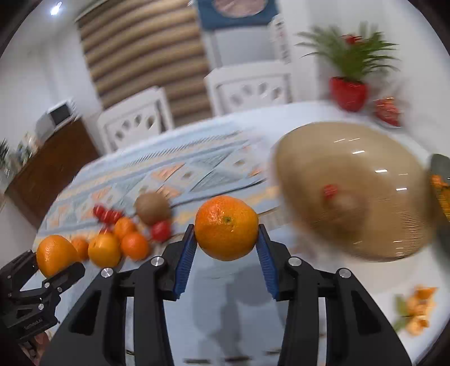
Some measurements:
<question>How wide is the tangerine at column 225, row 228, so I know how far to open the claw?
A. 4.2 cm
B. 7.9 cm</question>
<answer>A. 4.2 cm</answer>
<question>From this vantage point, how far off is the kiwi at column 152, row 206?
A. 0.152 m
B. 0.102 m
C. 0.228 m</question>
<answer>C. 0.228 m</answer>
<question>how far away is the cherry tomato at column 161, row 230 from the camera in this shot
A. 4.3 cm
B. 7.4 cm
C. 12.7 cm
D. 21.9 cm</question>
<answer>D. 21.9 cm</answer>
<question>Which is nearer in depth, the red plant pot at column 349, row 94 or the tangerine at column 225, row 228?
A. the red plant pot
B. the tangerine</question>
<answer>B. the tangerine</answer>
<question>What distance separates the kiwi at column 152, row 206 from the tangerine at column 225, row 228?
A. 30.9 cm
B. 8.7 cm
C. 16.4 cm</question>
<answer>C. 16.4 cm</answer>
